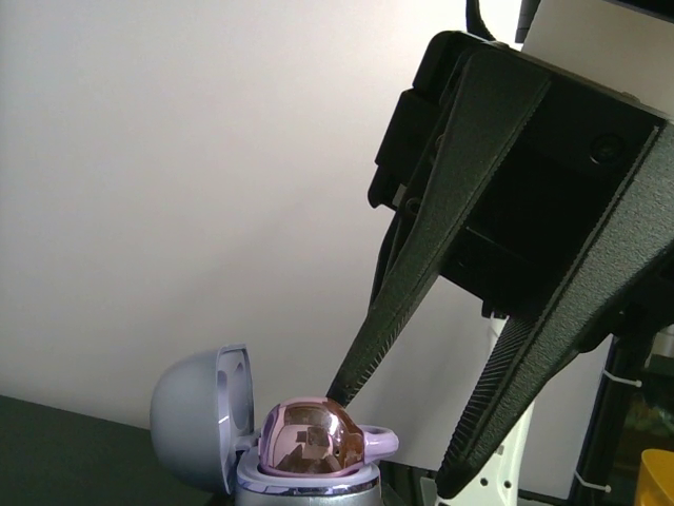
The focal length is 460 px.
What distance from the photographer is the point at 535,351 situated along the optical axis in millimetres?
97

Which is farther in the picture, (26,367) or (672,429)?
(672,429)

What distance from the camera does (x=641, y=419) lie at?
101.75 inches

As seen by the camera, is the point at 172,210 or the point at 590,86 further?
the point at 172,210

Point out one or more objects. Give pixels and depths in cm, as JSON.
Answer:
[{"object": "purple charging case", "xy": [199, 417], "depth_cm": 8.1}]

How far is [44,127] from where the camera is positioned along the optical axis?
675mm

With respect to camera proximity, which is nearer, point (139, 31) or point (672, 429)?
point (139, 31)

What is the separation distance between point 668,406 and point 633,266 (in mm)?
3113

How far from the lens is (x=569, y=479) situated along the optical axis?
696 mm

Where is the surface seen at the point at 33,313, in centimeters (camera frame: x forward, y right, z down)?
(71.2, -49.7, 9.9)

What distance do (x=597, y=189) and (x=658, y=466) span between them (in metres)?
0.702

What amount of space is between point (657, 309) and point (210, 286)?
2.055 feet

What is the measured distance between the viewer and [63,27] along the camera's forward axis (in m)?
0.656

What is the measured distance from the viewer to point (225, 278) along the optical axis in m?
0.688

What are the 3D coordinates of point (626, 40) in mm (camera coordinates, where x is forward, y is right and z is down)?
(118, 71, -53)

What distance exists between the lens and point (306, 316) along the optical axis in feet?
2.256

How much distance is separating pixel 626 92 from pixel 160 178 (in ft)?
2.156

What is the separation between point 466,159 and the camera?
11.2 centimetres
